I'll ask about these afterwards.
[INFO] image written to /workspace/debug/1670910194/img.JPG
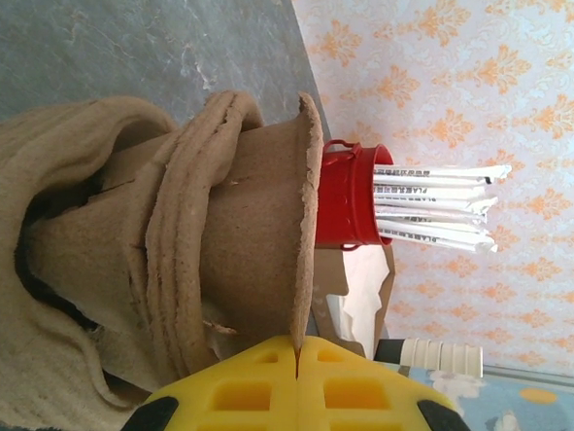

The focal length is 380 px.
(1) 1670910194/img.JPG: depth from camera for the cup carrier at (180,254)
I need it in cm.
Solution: 8.8
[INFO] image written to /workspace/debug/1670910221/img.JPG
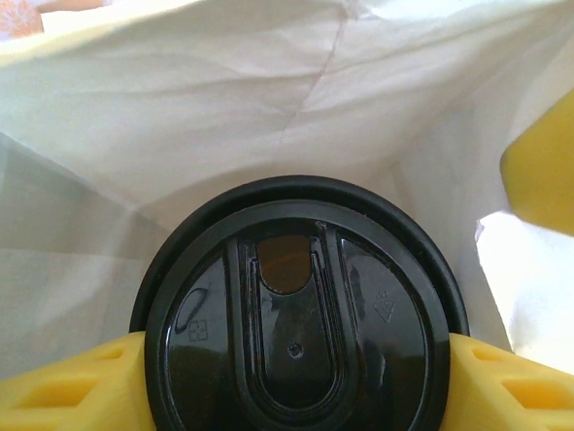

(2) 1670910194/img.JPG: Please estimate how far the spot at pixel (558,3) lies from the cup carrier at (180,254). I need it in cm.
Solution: 49.0
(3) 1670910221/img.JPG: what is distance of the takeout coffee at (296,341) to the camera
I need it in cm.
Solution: 8.6
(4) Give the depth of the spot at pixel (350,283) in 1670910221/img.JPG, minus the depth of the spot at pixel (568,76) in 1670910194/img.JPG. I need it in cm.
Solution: -34.5
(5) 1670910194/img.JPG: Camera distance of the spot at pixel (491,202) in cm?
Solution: 38.2
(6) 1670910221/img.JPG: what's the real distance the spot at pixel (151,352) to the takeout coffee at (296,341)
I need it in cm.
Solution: 3.3
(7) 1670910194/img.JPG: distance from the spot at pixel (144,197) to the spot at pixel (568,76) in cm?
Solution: 51.6
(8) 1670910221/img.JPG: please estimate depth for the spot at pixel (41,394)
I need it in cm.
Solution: 7.0
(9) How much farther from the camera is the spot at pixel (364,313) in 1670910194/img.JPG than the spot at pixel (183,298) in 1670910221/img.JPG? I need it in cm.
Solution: 44.6
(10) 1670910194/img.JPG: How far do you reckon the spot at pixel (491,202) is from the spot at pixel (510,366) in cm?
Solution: 64.9
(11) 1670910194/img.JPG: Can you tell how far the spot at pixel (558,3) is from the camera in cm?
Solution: 39.2
